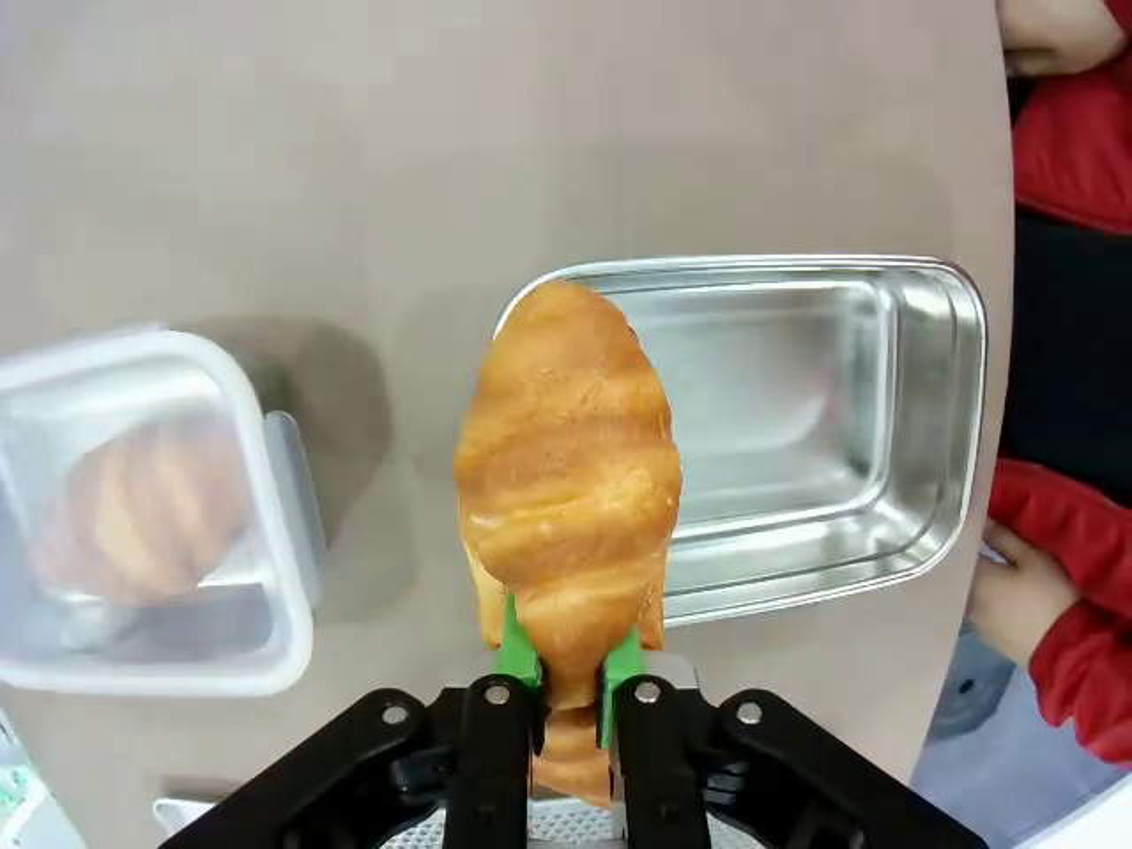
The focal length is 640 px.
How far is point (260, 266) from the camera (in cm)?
22.2
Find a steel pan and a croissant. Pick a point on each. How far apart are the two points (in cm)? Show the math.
Steel pan: pixel (920, 427), depth ≈ 24.8 cm
Croissant: pixel (570, 467), depth ≈ 11.9 cm
Offset across the image ≈ 15.1 cm
Depth offset = 24.8 − 11.9 = 12.9 cm
Total distance = √(offset across the image² + depth offset²) = √(15.1² + 12.9²) = 19.9 cm
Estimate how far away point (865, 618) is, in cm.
30.4
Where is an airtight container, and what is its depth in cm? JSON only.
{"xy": [267, 657], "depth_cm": 20.7}
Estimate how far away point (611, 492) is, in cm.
11.9
